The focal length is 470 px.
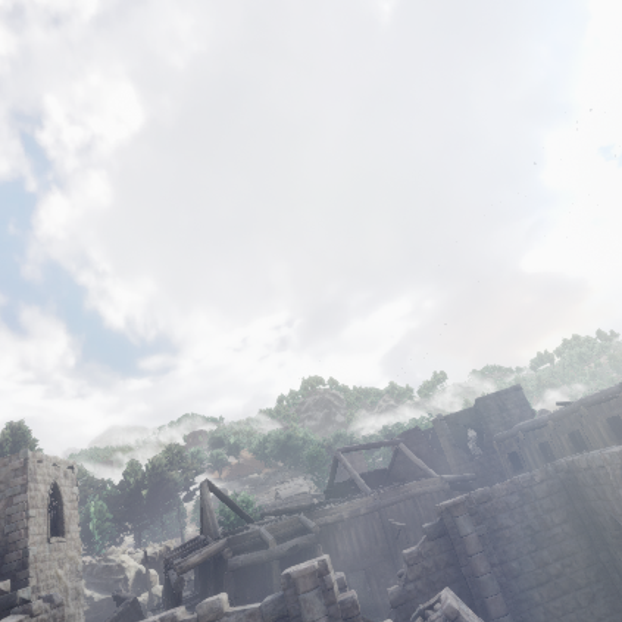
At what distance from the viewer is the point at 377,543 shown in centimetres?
2829

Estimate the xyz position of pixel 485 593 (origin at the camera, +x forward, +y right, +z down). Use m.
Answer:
(17.07, 5.96, 9.46)

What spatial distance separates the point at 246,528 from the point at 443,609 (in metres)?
20.7

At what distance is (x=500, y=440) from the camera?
27.4 meters

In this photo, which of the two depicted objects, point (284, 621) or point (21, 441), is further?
point (21, 441)

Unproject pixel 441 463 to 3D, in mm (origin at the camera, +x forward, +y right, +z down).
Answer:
(48886, 13144, 15043)

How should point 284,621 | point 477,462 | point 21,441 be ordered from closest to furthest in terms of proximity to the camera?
1. point 284,621
2. point 477,462
3. point 21,441

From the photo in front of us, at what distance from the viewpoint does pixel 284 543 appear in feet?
82.4

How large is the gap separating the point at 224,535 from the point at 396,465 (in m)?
13.7

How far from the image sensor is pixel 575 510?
1805 centimetres

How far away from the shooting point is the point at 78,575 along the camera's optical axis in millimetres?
29045

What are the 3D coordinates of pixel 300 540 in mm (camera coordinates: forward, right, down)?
(25160, -477, 11383)

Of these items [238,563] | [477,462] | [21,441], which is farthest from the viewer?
[21,441]

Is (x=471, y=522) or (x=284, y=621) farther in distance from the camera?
(x=471, y=522)

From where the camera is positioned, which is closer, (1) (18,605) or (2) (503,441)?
(1) (18,605)

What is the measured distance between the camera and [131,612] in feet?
94.8

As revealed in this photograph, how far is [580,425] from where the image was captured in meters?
22.6

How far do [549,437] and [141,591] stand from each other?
38451 millimetres

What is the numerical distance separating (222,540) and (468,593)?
13.5 metres

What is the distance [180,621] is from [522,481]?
12654mm

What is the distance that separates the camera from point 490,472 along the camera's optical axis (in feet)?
118

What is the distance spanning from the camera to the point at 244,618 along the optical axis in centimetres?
1341

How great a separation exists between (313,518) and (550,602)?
13.4 metres
